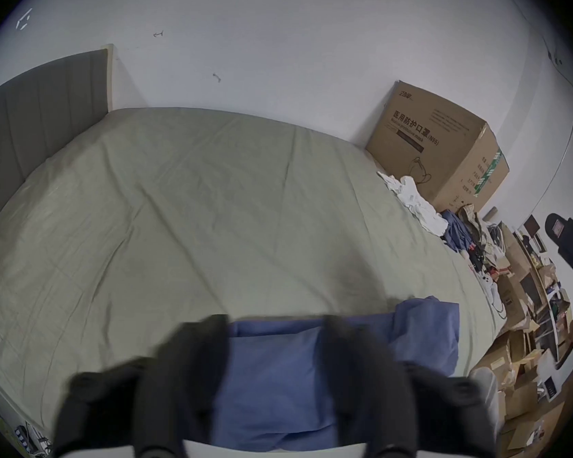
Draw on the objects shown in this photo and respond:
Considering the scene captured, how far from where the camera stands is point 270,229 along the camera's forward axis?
36.0cm

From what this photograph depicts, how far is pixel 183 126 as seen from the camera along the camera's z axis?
0.586 m

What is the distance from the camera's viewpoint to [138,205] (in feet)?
0.966

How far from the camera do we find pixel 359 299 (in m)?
0.312

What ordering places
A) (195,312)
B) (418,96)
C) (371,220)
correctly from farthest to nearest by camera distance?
(418,96) → (371,220) → (195,312)

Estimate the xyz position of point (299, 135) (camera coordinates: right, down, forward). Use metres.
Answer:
(0.061, -0.421, 0.815)

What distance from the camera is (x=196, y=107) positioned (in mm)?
795

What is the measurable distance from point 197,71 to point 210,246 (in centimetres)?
91.5

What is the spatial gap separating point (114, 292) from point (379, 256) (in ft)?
1.631

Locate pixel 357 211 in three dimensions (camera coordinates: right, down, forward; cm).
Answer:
(19.2, -4.9, 50.6)

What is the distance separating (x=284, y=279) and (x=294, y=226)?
0.124m

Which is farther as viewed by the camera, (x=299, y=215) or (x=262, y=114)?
(x=262, y=114)

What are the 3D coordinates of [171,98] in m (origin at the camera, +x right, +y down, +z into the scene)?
(-0.569, -0.666, 0.724)

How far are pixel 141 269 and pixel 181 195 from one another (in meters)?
0.176

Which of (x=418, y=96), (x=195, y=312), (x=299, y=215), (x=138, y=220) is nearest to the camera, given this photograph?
(x=195, y=312)

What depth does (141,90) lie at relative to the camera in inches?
24.97

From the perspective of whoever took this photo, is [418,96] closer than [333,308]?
No

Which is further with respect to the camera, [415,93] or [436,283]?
[415,93]

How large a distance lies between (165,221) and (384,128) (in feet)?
3.833

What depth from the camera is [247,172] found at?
46.8 centimetres

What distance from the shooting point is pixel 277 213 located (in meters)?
0.396

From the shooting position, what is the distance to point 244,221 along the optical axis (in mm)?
352

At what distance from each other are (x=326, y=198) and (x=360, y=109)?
82.0cm
